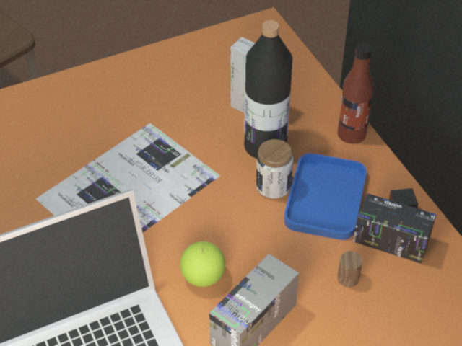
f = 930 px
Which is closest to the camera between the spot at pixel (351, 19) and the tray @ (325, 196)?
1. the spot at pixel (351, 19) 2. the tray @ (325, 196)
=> 2
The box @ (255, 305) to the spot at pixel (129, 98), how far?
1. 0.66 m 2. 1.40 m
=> 1
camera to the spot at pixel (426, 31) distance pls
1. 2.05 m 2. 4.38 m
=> 1
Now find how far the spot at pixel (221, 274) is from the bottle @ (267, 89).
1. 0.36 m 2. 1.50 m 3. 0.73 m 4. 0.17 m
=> 1
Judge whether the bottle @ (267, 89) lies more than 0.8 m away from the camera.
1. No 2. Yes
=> 2
